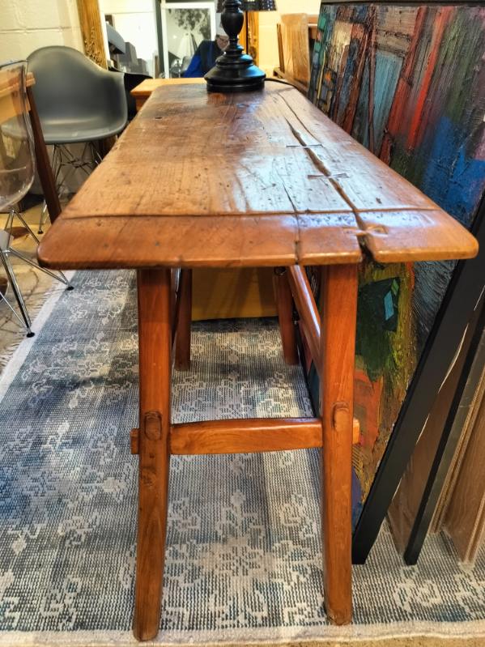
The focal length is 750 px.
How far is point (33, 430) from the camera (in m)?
1.906
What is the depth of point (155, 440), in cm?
131.8
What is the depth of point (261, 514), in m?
1.679
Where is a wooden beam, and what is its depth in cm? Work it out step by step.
Pixel: (246, 436)
Opposite edges: (170, 439), (321, 432)
Size in pixels = √((321 − 170)² + (439 − 432)²) = 151 px
Real size ≈ 27.3 cm
Depth = focal length × real size / size in pixels = 750 × 27.3 / 151 = 135.6 cm
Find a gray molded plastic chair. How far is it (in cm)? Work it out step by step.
Pixel: (75, 105)
Opposite edges: (41, 230), (69, 47)
Size in pixels = √((69 − 41)² + (230 − 47)²) = 185 px
Real size ≈ 82.3 cm
Depth = focal length × real size / size in pixels = 750 × 82.3 / 185 = 333.6 cm
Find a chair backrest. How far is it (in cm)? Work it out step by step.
Pixel: (69, 83)
Opposite edges: (28, 65), (112, 101)
Size in pixels = √((112 − 28)² + (101 − 65)²) = 91 px
Real size ≈ 40.4 cm
Depth = focal length × real size / size in pixels = 750 × 40.4 / 91 = 333.0 cm
